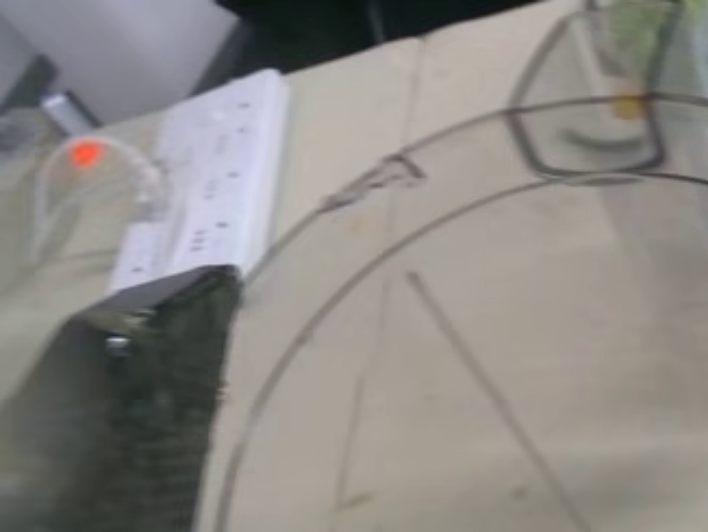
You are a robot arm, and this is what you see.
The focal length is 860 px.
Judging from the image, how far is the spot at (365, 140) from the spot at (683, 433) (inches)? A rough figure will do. It's about 10 inches.
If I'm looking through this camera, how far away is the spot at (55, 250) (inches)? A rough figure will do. About 21 inches.
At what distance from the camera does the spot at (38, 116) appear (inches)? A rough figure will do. Roughly 24 inches.
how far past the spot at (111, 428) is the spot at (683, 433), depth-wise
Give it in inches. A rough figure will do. Around 8 inches, I think.
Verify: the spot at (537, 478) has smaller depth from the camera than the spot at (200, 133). yep
